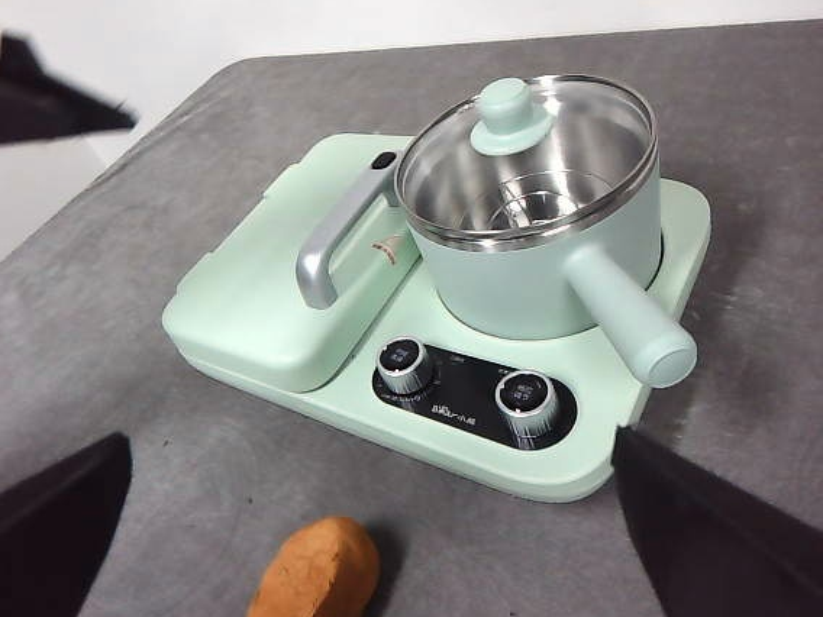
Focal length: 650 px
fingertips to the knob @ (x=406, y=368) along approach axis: 26 cm
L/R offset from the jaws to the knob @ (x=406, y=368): Right: 2 cm
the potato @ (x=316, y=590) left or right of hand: Left
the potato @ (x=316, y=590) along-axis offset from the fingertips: 17 cm
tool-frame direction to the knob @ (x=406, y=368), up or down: Down
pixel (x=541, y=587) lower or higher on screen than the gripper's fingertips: Lower
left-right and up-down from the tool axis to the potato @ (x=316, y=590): Left: 3 cm, down: 21 cm
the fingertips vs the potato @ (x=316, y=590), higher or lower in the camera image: Higher
